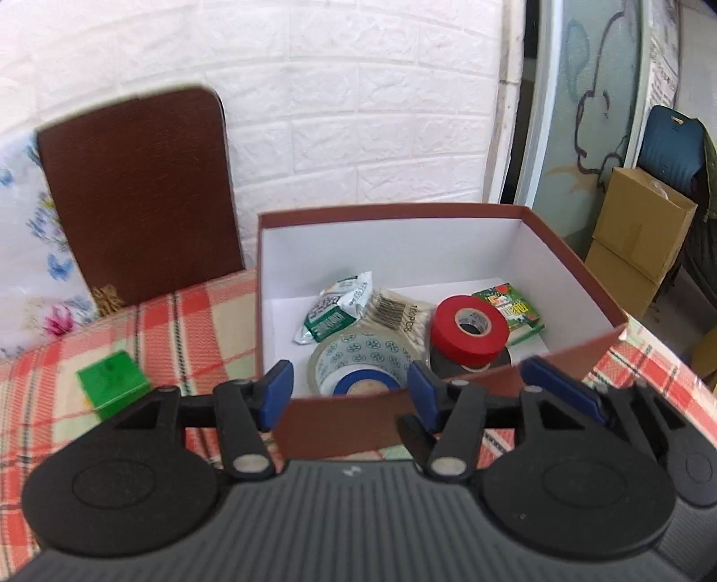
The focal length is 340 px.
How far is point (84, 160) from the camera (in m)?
0.243
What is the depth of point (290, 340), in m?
0.311
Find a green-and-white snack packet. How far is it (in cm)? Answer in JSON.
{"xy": [339, 305], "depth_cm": 28.8}
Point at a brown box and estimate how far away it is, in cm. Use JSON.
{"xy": [633, 249], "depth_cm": 80.8}
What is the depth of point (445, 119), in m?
0.474
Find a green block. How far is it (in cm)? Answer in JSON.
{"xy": [113, 383], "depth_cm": 23.3}
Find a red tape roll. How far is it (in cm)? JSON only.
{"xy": [466, 348], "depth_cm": 26.2}
